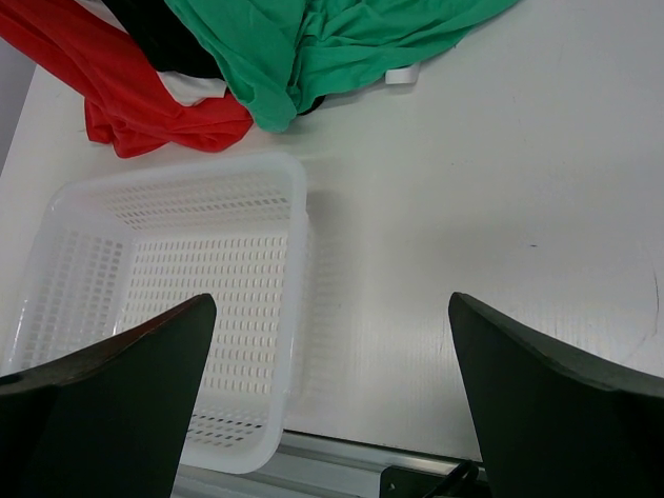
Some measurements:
Estimate how far from the lens the point at <619, 465> is.
[A] 6.3 centimetres
[B] 9.7 centimetres
[C] 23.1 centimetres
[D] 14.9 centimetres
=> A
Find the distance between the point at <266, 470> and the camera.
[A] 39.4 centimetres
[B] 19.8 centimetres
=> A
How far is the point at <155, 320> from where the picture was taken?
[A] 11.4 centimetres
[B] 16.4 centimetres
[C] 23.6 centimetres
=> A
How much distance separates the camera from the point at <558, 13>?
[A] 71.1 centimetres
[B] 23.7 centimetres
[C] 41.0 centimetres
=> C
how far away is the point at <489, 123> from the camera in this shot
[A] 179.0 centimetres
[B] 375.4 centimetres
[C] 85.3 centimetres
[D] 40.7 centimetres
=> D
What's the distance from my viewpoint to the point at <72, 50>?
[A] 20.9 centimetres
[B] 9.5 centimetres
[C] 45.9 centimetres
=> C
Estimate how far from the lens the point at <47, 199> is.
[A] 33.1 centimetres
[B] 67.0 centimetres
=> B
